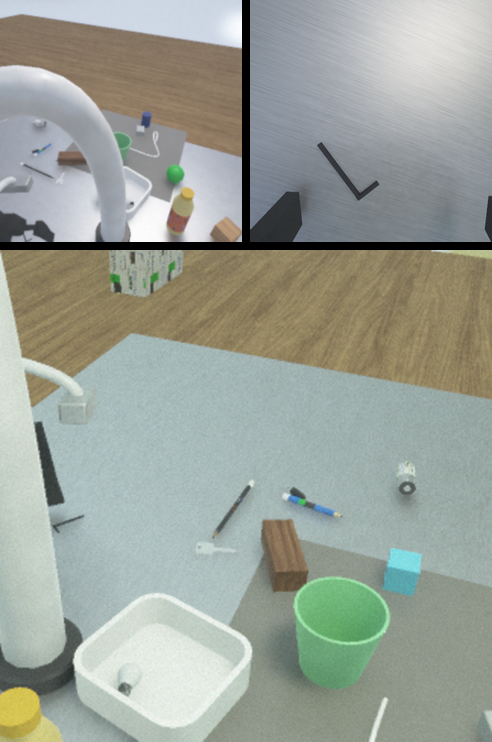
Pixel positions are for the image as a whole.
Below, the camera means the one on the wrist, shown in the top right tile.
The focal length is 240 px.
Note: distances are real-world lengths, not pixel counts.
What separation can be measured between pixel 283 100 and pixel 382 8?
0.276 feet

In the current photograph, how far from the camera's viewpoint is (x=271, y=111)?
147 millimetres

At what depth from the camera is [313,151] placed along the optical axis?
0.148 metres

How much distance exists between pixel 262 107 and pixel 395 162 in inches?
3.38

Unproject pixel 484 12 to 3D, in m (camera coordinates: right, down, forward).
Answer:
(0.077, -0.074, 0.161)

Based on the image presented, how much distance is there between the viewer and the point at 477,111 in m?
0.159

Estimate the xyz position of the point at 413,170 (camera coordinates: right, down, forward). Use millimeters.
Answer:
(27, 31, 153)

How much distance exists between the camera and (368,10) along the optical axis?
154 mm

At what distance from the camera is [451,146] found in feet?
0.512

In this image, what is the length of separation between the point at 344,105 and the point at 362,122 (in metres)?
0.016

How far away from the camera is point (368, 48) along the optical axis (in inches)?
6.02

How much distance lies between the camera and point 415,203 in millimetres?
153

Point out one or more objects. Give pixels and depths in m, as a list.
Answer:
- hex key (344, 177): 0.146 m

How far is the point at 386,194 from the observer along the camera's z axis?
0.497 feet

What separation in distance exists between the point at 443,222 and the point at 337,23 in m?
0.142
